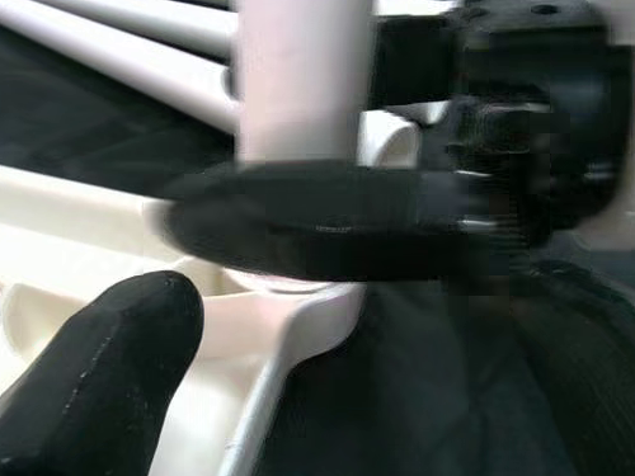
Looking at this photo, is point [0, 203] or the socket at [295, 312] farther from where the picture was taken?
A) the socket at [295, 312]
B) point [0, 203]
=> B
